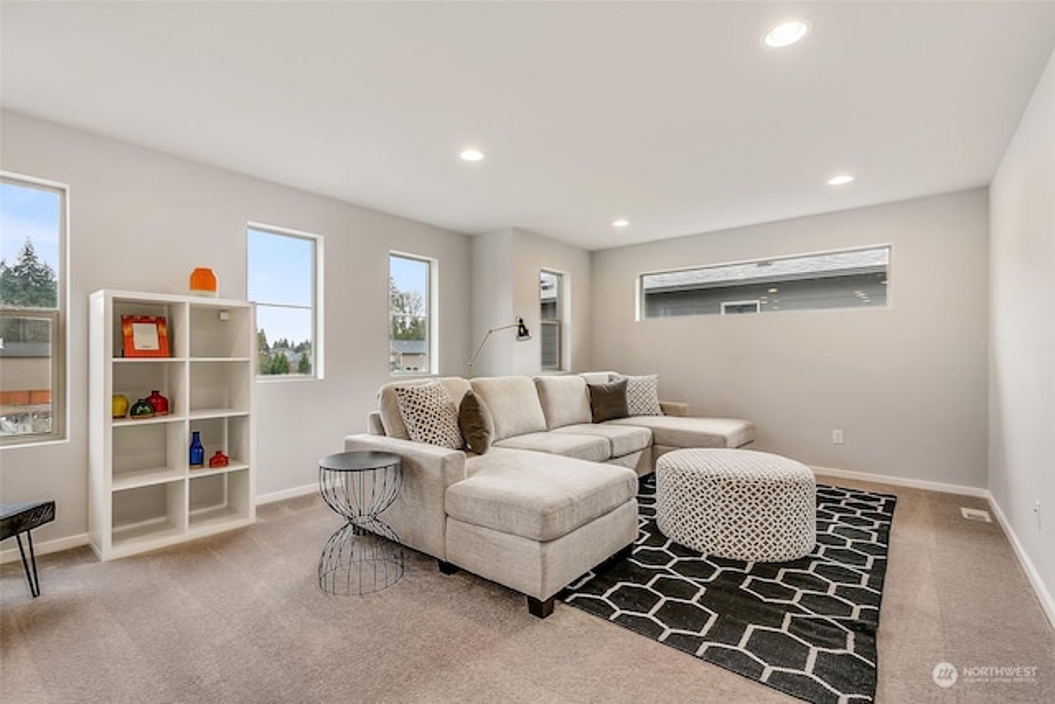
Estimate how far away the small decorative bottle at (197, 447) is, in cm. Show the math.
Edge pixels: (196, 430), (196, 468)
Physical size: about 24.7 cm
Apparent size = 468 - 430 = 38 px
Focal length: about 490 px
Distance = focal length * physical size / apparent size = 490 * 24.7 / 38 = 318.5 cm
